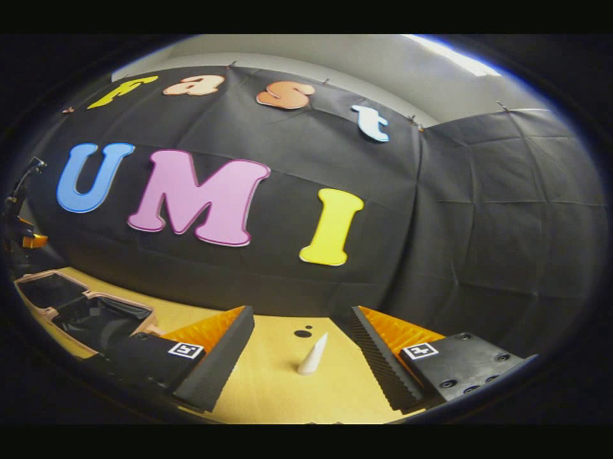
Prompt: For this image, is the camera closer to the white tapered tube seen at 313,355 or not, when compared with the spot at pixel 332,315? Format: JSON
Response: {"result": true}

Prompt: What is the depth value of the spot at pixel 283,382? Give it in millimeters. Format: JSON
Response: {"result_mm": 313}

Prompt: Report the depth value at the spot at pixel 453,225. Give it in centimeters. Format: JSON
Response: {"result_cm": 71.4}

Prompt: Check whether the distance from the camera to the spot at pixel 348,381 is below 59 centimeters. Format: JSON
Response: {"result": true}

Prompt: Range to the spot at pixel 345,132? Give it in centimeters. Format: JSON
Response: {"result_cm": 68.2}

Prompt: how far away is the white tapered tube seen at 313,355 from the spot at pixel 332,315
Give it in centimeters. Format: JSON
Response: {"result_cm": 41.1}

